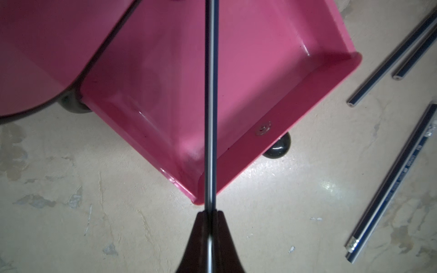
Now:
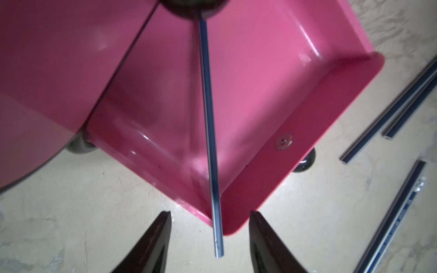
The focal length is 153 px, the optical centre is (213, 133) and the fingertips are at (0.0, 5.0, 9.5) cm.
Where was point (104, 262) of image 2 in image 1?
[118, 201]
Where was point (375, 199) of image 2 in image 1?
[384, 145]
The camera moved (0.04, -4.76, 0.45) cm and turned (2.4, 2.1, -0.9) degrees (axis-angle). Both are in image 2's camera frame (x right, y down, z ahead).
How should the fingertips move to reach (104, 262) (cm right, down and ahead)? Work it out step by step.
Match in image 1: (118, 201)
Lens distortion: small
With the camera's turn undone = (118, 201) rotated by (-2.4, -2.1, 0.9) degrees = (107, 209)
Shift in y = 209 - 262 = -53 px
Pixels from centre = 209 - 133 = 76 px
Depth = (focal length * move down - pixels from centre * move ahead) / shift = (153 * (-4.76) - 76 * 0.45) / (-53) = (-728.28 - 34.2) / (-53) = -762.48 / (-53) = 14.4 cm
Right of the camera ~ -10.3 cm
Down from the camera ~ 11.4 cm
From the fingertips = (right, down, depth) - fingertips = (-10.3, 11.4, 14.4) - (0.0, 5.0, 9.5) = (-10.3, 6.4, 4.9) cm
Is that point where the fingertips would close? no
